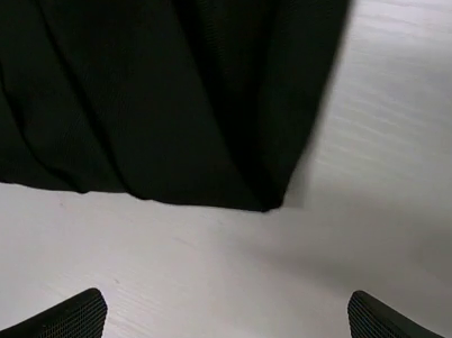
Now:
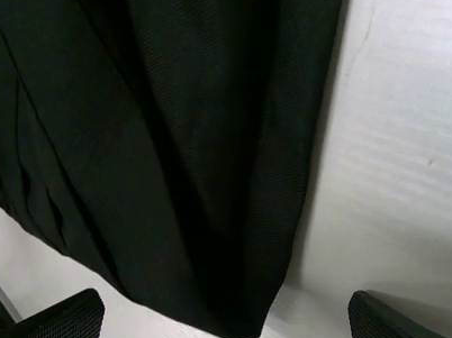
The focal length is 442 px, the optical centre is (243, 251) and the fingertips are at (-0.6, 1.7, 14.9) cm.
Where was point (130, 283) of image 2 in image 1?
[132, 172]
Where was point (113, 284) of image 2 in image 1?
[110, 180]
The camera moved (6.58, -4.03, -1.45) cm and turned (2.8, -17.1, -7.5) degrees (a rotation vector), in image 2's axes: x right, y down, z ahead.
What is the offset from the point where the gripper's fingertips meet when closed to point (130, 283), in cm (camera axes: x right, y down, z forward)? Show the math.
Match in image 1: (132, 172)
Lens distortion: small
Without the rotation = (132, 172) rotated by (-2.8, 17.1, 7.5) degrees = (276, 191)
Shift in x = 276 - 130 = 146 px
Pixels from centre = 276 - 243 = 33 px
Depth = (focal length × move right - pixels from centre × move ahead) / shift = (442 × 6.58 - 33 × (-1.45)) / 146 = (2908.36 - (-47.85)) / 146 = 2956.21 / 146 = 20.2 cm
Right of the camera = (x - centre x) × depth / focal length = (130 - 243) × 20.2 / 442 = -5.2 cm
Down from the camera = (y - centre y) × depth / focal length = (283 - 251) × 20.2 / 442 = 1.5 cm
Offset = (right, down, depth) - fingertips = (-5.2, 1.5, 20.2) - (-0.6, 1.7, 14.9) = (-4.6, -0.2, 5.3) cm
Would the fingertips close on that exact spot? no
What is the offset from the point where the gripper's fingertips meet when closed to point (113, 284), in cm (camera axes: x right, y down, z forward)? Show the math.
Match in image 1: (110, 180)
Lens distortion: small
Without the rotation = (110, 180) rotated by (-2.8, 17.1, 7.5) degrees = (254, 197)
Shift in x = 254 - 113 = 141 px
Pixels from centre = 254 - 243 = 11 px
Depth = (focal length × move right - pixels from centre × move ahead) / shift = (442 × 6.58 - 11 × (-1.45)) / 141 = (2908.36 - (-15.95)) / 141 = 2924.31 / 141 = 20.7 cm
Right of the camera = (x - centre x) × depth / focal length = (113 - 243) × 20.7 / 442 = -6.1 cm
Down from the camera = (y - centre y) × depth / focal length = (284 - 251) × 20.7 / 442 = 1.5 cm
Offset = (right, down, depth) - fingertips = (-6.1, 1.5, 20.7) - (-0.6, 1.7, 14.9) = (-5.5, -0.2, 5.8) cm
Would the fingertips close on that exact spot? no
